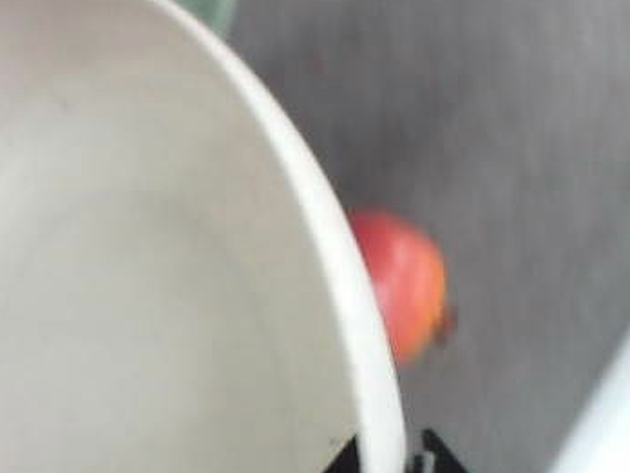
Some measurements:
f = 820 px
Depth of the surface at (x=71, y=200) from the viewer? (in centimetres) Number only.
=> 19.8
Looking at this photo, is the surface at (x=372, y=62) farther from the camera than the surface at (x=317, y=470)?
=> Yes.
What's the range from the camera to the surface at (x=216, y=455)? (in centimetres) Number only.
=> 16.1
Of the two, the surface at (x=254, y=370) and the surface at (x=241, y=100), which is closest to the camera?
=> surface at (x=241, y=100)
